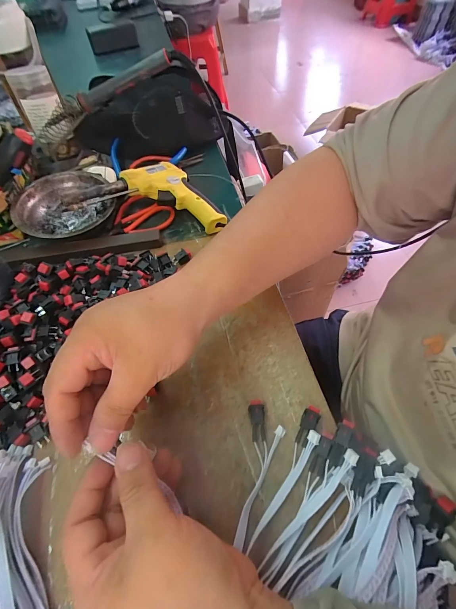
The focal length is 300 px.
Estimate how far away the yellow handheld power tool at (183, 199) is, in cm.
41.4
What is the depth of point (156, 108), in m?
0.457
